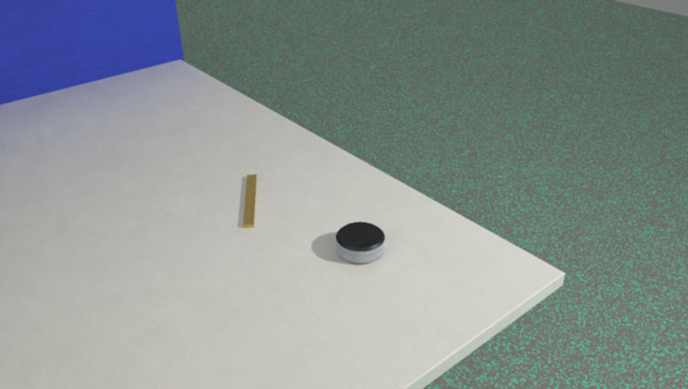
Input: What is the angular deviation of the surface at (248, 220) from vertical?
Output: around 88°
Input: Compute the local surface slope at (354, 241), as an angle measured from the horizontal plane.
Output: around 0°
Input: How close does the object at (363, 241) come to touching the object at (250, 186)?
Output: around 17 centimetres
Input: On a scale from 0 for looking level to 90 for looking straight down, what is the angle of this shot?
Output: around 32°
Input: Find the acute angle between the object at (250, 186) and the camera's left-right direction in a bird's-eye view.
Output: around 85°
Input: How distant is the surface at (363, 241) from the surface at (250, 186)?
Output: around 32 centimetres
